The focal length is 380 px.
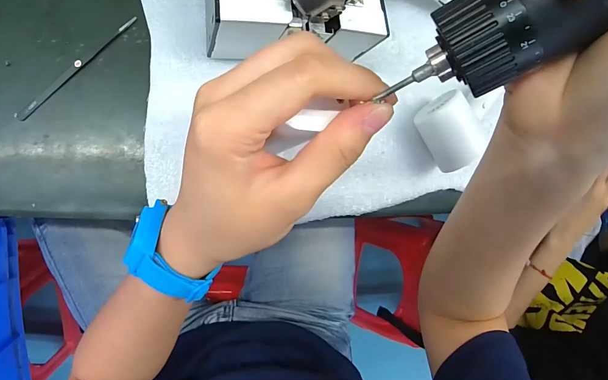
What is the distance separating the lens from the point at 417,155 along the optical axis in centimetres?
35.5

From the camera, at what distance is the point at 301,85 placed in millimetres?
125

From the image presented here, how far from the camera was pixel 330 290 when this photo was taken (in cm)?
50.2

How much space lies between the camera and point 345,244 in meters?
0.53

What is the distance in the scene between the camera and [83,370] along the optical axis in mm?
239

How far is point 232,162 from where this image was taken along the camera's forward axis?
135 mm

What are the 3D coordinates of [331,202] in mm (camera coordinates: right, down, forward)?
(24, 11, 322)

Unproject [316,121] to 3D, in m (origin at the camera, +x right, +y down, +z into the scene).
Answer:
(0.006, -0.026, 0.147)

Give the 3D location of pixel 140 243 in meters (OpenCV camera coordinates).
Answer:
(-0.080, 0.027, 0.173)

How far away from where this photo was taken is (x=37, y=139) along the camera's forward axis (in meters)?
0.25

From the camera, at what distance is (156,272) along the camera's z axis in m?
0.18

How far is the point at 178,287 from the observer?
181 mm
